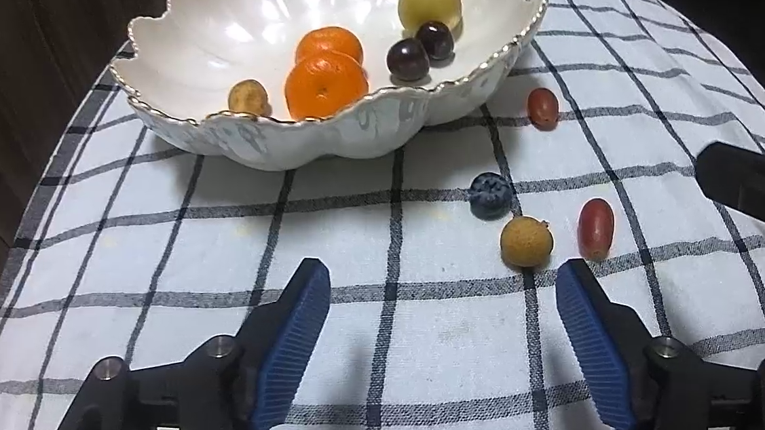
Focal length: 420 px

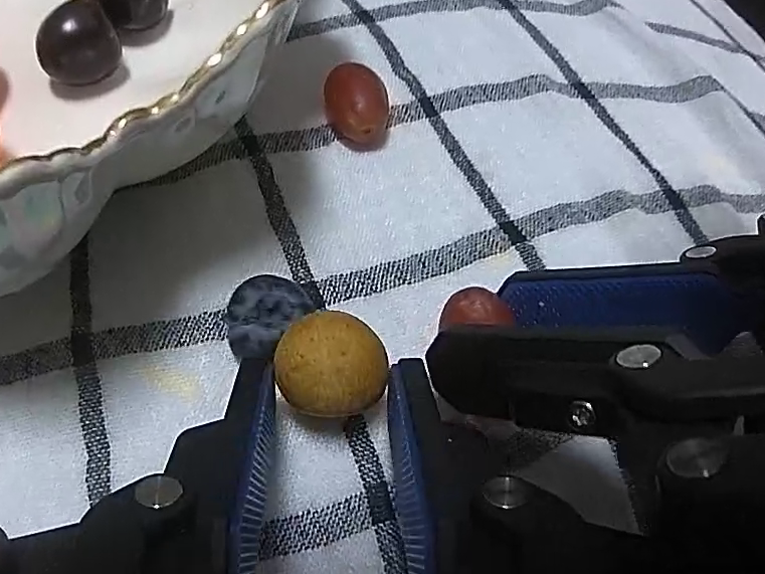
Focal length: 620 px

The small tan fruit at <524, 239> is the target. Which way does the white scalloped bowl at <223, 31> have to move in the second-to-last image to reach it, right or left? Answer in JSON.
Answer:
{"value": "right"}
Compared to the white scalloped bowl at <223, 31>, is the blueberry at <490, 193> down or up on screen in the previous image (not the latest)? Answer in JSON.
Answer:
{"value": "down"}
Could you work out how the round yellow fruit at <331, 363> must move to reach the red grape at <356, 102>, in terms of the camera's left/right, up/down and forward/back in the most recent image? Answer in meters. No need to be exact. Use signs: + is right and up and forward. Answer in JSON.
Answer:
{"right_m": 0.01, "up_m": 0.06, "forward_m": 0.06}
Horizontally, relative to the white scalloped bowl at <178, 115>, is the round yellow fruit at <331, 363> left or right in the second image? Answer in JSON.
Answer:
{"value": "right"}
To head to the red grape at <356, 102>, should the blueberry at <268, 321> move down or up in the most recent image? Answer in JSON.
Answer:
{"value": "up"}
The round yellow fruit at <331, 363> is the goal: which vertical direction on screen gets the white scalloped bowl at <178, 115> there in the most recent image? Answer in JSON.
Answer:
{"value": "down"}
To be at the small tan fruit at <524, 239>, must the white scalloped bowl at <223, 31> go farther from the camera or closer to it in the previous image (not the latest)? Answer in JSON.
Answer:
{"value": "closer"}
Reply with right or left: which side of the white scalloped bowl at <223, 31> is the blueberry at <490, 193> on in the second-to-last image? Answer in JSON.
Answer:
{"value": "right"}
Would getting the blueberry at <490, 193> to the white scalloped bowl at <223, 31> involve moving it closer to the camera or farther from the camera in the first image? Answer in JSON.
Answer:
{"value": "farther"}
